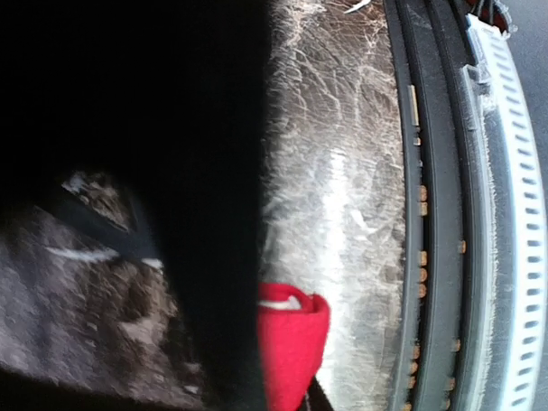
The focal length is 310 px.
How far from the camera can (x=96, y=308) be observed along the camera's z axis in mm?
126

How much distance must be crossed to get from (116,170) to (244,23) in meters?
0.112

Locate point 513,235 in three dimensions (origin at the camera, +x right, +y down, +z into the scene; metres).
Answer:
(0.152, 0.019, 0.156)

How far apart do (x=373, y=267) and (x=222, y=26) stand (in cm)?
15.6

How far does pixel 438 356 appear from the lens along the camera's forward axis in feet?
0.460

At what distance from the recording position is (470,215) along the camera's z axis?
0.157 m

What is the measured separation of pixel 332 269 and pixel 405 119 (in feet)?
0.313

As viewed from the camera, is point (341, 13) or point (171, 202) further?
point (341, 13)

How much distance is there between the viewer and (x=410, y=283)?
14.6 cm

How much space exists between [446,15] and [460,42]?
27 mm

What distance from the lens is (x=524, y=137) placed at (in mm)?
172

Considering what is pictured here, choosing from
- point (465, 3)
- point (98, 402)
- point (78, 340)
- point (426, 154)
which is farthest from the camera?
point (465, 3)

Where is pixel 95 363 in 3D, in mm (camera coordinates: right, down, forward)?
(-87, 77, 120)

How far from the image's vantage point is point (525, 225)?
0.159 m

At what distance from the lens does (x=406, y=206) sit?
0.154m

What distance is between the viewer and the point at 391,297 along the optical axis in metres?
0.144

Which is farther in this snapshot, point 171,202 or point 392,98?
point 392,98
